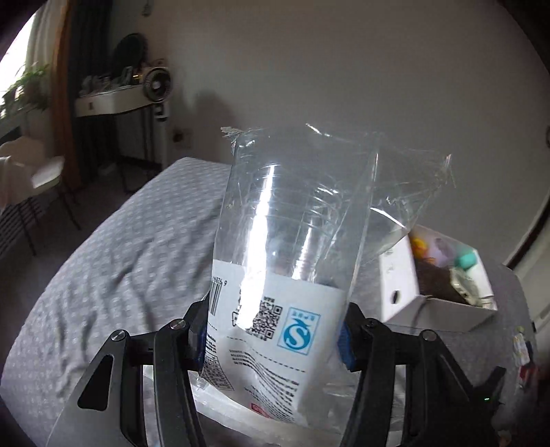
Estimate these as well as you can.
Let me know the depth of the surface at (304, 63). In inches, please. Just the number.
31.7
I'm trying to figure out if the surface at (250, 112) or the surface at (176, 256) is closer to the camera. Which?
surface at (176, 256)
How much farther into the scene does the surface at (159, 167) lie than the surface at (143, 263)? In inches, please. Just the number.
39.6
